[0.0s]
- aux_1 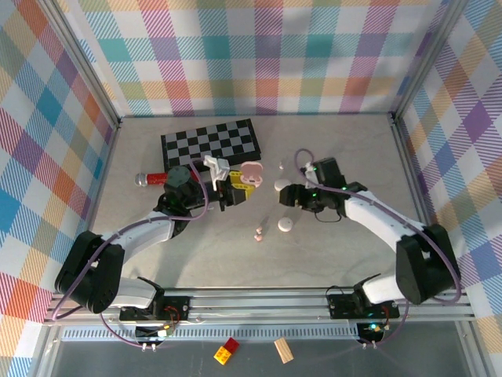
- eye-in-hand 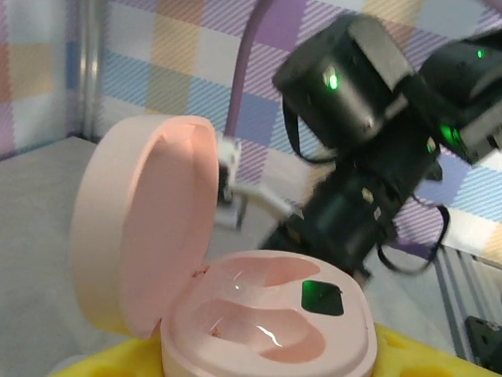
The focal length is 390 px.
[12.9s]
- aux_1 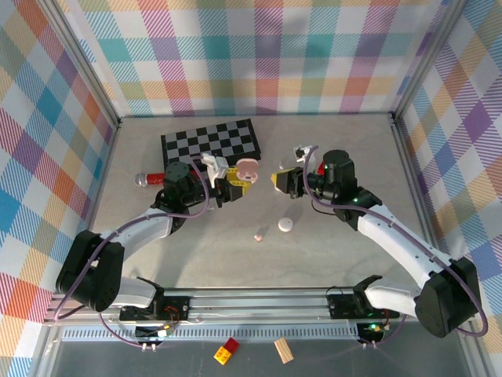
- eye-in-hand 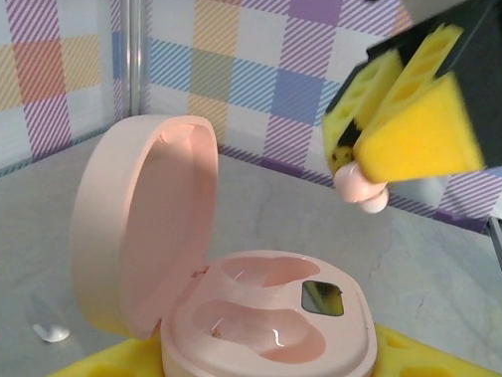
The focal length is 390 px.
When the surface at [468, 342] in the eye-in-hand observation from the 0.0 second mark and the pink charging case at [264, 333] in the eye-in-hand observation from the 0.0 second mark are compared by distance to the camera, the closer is the pink charging case at [264, 333] in the eye-in-hand observation from the 0.0 second mark.
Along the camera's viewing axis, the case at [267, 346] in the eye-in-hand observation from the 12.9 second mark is 66 mm out.
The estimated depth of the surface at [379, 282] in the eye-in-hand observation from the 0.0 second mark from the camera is 559 mm.
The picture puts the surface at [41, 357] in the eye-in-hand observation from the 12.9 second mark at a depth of 327 mm.
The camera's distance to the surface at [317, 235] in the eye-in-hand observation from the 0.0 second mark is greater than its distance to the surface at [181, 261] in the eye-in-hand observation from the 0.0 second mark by 120 mm.
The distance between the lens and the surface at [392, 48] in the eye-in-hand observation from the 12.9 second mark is 184 mm.
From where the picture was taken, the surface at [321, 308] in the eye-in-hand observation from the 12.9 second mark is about 74 mm away.
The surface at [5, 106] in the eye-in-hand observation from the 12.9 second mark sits 572 mm from the camera.
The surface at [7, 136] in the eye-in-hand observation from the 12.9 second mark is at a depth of 587 mm.
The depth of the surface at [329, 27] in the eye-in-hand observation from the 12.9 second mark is 661 mm.
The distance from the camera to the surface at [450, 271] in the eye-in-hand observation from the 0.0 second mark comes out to 632 mm.
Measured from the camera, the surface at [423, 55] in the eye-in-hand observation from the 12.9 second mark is 143 mm away.
